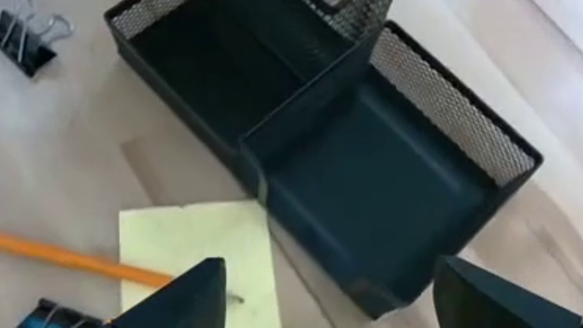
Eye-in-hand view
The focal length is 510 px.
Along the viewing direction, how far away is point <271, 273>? 25.8 centimetres.
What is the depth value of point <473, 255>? 27.3 centimetres.
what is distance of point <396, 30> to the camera 26.3 centimetres.
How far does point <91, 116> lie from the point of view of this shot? 28.5 centimetres.
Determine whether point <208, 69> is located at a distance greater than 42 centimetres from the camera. No.
